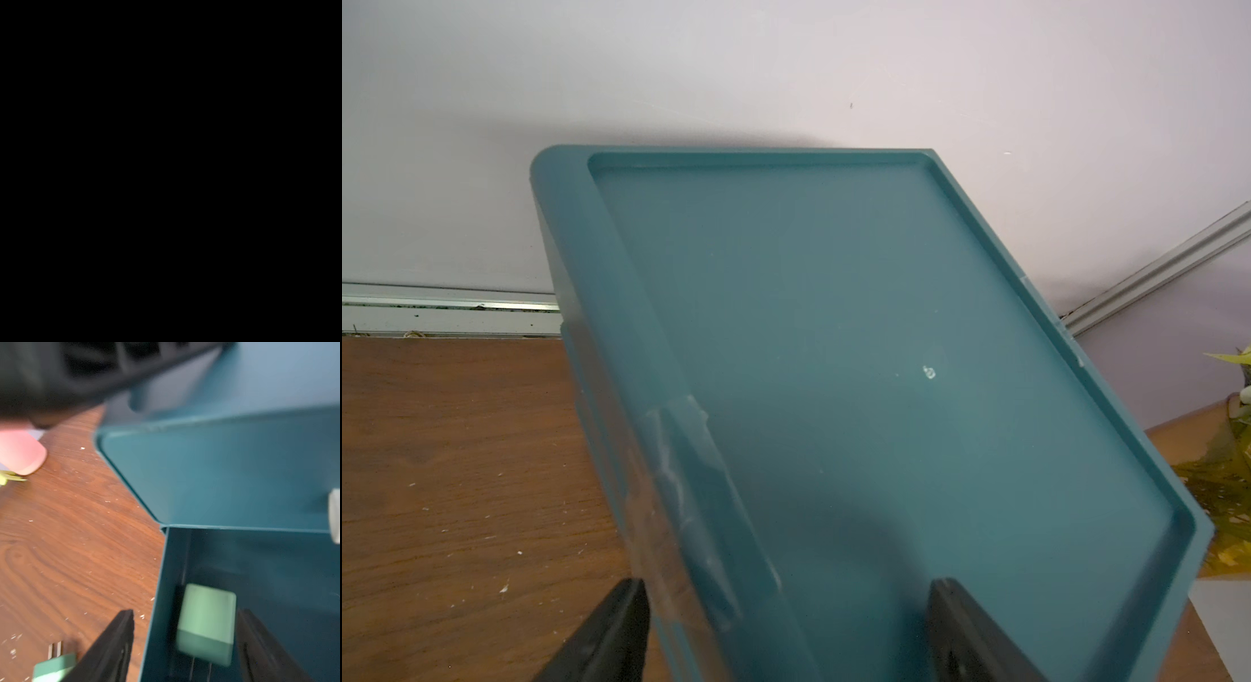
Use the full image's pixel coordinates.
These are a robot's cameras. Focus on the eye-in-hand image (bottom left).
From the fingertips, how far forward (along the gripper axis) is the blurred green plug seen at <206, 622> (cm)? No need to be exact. 3
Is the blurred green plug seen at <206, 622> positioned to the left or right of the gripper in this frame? right
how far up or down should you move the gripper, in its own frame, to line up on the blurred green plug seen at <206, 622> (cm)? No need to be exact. 4 down
